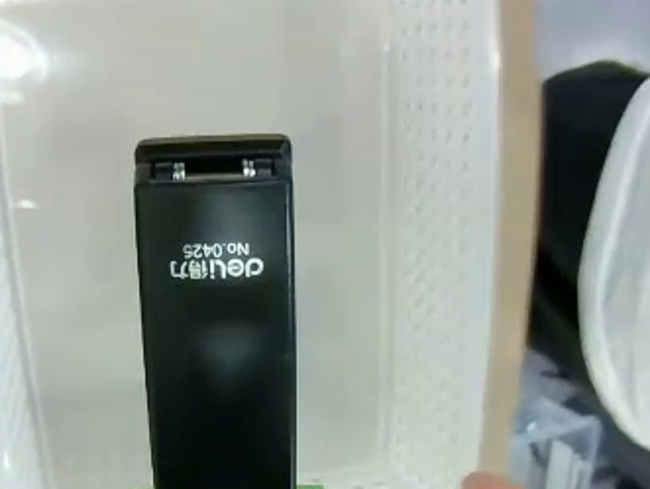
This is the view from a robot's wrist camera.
Estimate depth: the surface at (x=336, y=376). -> 36.7 centimeters.
Determine whether the surface at (x=79, y=307) is located at a distance greater than 70 centimeters from the camera. -> No.
Need the closer of the surface at (x=248, y=59) and the surface at (x=2, y=427) to the camera. -> The surface at (x=2, y=427).
